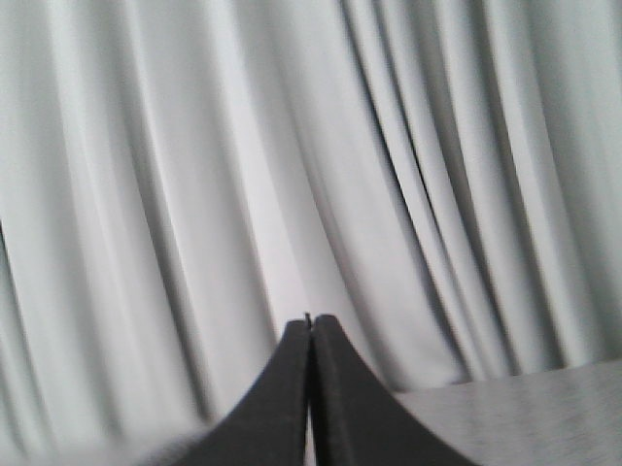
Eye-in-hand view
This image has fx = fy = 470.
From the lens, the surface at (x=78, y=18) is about 0.723 metres away.
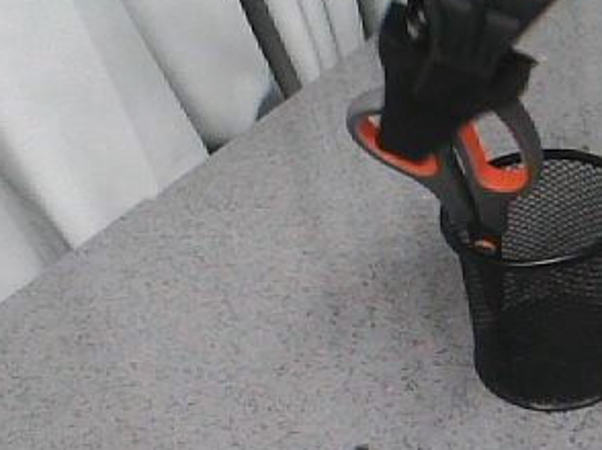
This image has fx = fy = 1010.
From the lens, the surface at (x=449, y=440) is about 0.485 metres away.
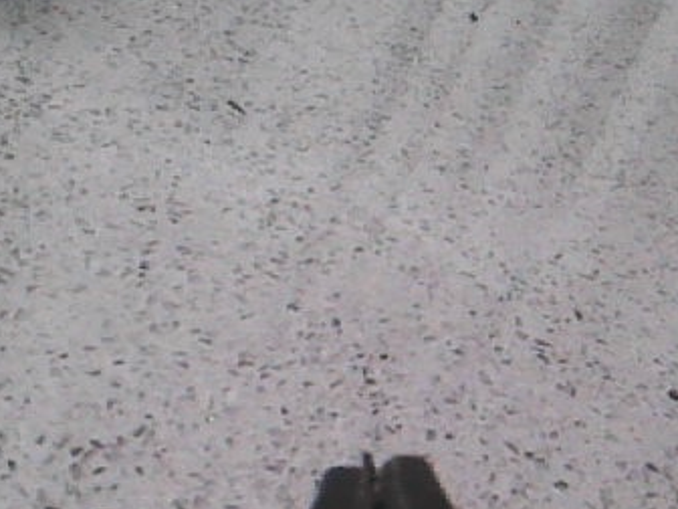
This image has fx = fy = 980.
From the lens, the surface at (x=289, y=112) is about 0.261 metres away.
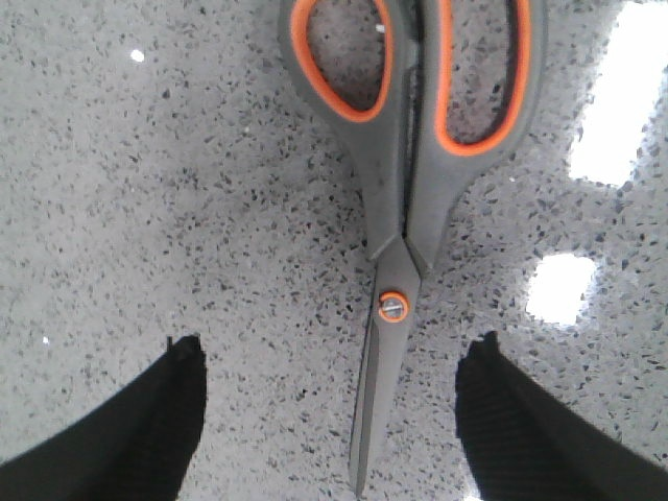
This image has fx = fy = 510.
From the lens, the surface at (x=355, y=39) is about 0.165 metres away.
